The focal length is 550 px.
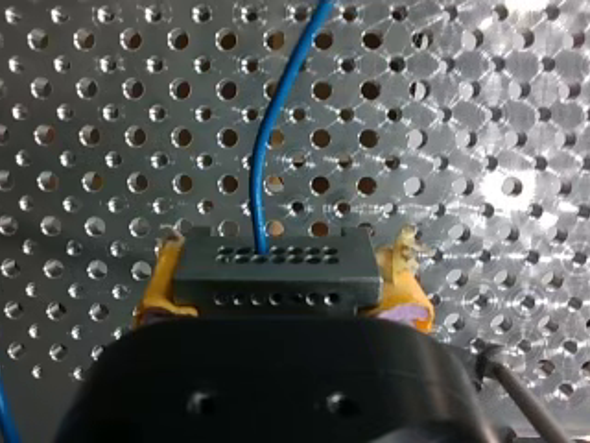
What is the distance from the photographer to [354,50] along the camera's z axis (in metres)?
0.232

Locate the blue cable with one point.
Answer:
(259, 174)

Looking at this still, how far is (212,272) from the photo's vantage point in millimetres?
113

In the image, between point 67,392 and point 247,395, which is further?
point 67,392

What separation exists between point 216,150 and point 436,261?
10.8 cm

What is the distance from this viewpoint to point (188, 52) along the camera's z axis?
0.234 m

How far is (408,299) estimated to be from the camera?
115 mm

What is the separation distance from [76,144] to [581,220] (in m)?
0.220

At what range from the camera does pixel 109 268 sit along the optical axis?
9.83 inches

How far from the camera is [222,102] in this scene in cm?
23.7

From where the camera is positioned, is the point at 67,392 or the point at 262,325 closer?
the point at 262,325

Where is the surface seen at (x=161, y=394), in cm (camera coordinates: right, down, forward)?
(-1.8, 2.3, 7.3)

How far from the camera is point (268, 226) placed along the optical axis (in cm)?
24.5

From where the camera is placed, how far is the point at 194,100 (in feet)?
0.777

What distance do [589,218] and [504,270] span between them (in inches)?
1.60

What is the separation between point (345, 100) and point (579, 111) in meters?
0.096

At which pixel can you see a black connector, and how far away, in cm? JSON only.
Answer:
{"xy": [273, 264], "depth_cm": 11.6}

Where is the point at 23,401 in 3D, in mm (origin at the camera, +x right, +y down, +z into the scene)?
(-131, 87, 262)

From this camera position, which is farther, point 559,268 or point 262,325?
point 559,268
